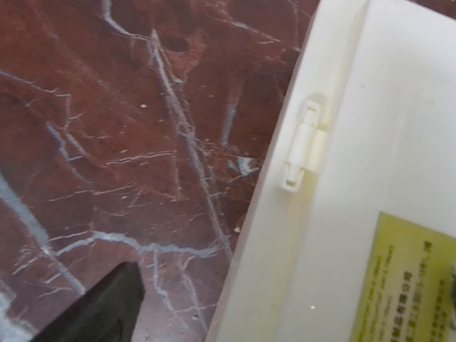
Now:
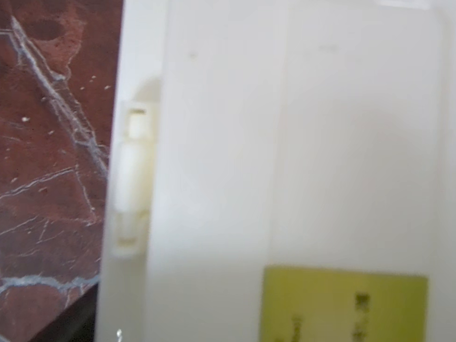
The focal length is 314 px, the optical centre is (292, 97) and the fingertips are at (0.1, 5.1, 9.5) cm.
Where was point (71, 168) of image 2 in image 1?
[170, 152]
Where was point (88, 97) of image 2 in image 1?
[195, 100]
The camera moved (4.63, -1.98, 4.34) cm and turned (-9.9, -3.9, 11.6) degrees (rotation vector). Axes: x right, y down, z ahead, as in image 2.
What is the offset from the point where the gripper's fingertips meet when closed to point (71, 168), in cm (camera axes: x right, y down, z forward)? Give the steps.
Match in image 1: (170, 152)
Lens distortion: small
With the camera's turn undone = (170, 152) rotated by (9.9, 3.9, -11.6) degrees = (204, 117)
Parallax in x = 204 - 71 = 133 px
Pixels from centre = 204 - 292 = -88 px
Depth = (focal length * move right - pixels from centre * move ahead) / parallax = (314 * 4.63 - (-88) * 4.34) / 133 = (1453.82 - (-381.92)) / 133 = 1835.74 / 133 = 13.8 cm
Right of the camera: about -9.7 cm
Down from the camera: about 2.9 cm
From the fingertips = (right, down, depth) - fingertips = (-9.7, 2.9, 13.8) - (0.1, 5.1, 9.5) = (-9.8, -2.2, 4.3) cm
If I closed now, would that point be between the fingertips? no
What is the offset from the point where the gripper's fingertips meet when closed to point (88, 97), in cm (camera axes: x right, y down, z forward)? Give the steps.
Match in image 1: (195, 100)
Lens distortion: small
With the camera's turn undone = (195, 100) rotated by (9.9, 3.9, -11.6) degrees = (214, 63)
Parallax in x = 214 - 88 = 126 px
Pixels from centre = 214 - 292 = -78 px
Depth = (focal length * move right - pixels from centre * move ahead) / parallax = (314 * 4.63 - (-78) * 4.34) / 126 = (1453.82 - (-338.52)) / 126 = 1792.34 / 126 = 14.2 cm
Right of the camera = (x - centre x) * depth / focal length = (88 - 292) * 14.2 / 314 = -9.2 cm
Down from the camera = (y - centre y) * depth / focal length = (97 - 97) * 14.2 / 314 = 0.0 cm
From the fingertips = (right, down, depth) - fingertips = (-9.2, 0.0, 14.2) - (0.1, 5.1, 9.5) = (-9.3, -5.1, 4.7) cm
If I closed now, would that point be between the fingertips? no
